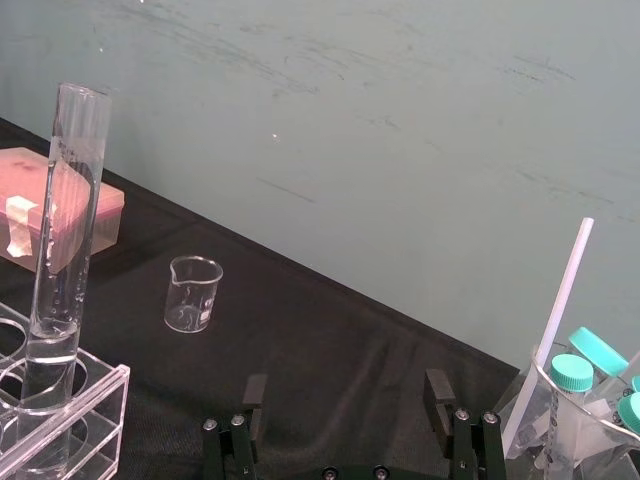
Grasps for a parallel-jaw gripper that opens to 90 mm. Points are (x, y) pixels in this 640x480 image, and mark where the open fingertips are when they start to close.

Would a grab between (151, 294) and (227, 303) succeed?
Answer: Yes

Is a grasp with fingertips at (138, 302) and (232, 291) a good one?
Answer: Yes

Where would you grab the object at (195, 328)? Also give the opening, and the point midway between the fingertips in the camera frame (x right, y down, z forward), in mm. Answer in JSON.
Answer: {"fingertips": [[150, 293], [228, 305]], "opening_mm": 59, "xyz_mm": [-105, 42, 309]}

